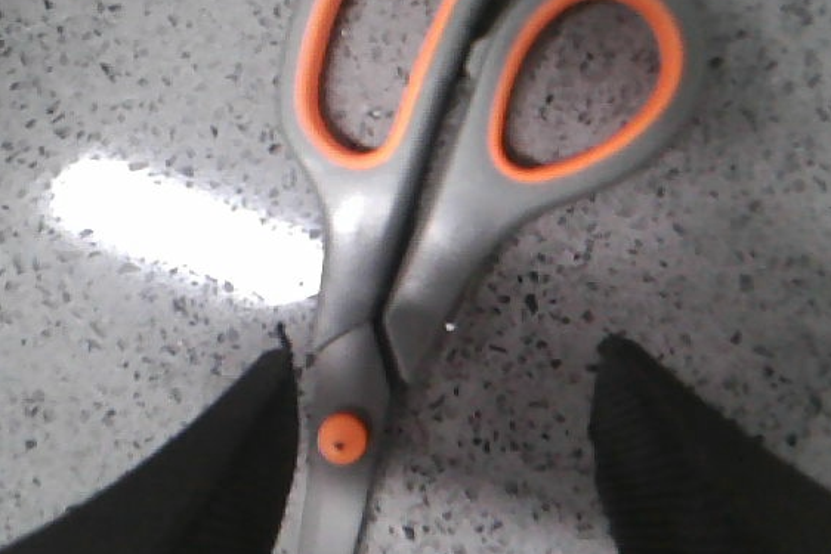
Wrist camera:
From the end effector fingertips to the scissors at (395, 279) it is 3.5 cm.
